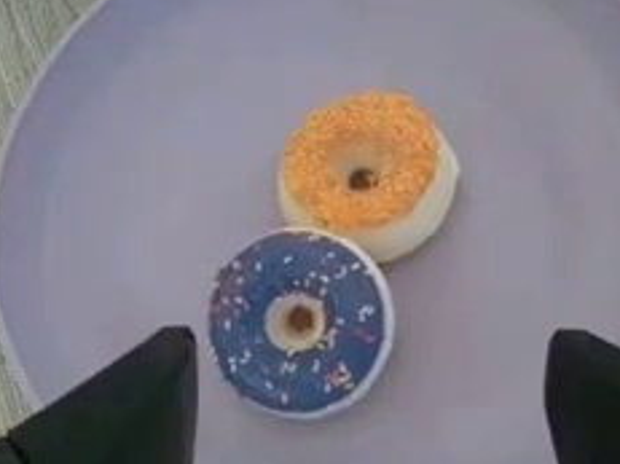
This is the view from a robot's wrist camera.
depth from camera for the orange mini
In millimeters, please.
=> 242
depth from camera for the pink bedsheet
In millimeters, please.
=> Not visible.
